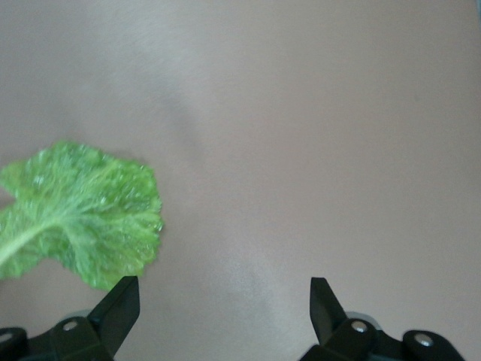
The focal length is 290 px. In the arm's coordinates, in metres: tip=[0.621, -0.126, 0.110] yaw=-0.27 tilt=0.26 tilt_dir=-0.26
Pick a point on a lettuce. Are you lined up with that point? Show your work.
Lettuce: at (82, 214)
Spot straight below the gripper: (199, 239)
Gap right in the image ≈ -0.095 m
Gap up in the image ≈ 0.034 m
Image right, in the arm's axes = (cos(yaw), sin(yaw)) = (cos(-0.27), sin(-0.27)) = (0.964, -0.267)
Image up, in the arm's axes = (-sin(yaw), cos(yaw)) = (0.267, 0.964)
Move = gap right × image right + gap up × image up = -0.095 × (0.964, -0.267) + 0.034 × (0.267, 0.964) = (-0.083, 0.058) m
Goal = tip + move = (0.621, -0.126) + (-0.083, 0.058) = (0.538, -0.068) m
Distance to move = √((-0.083)² + 0.058²) = 0.101 m
Lined up (within 0.02 m)? 0.101 ≥ 0.02, so no
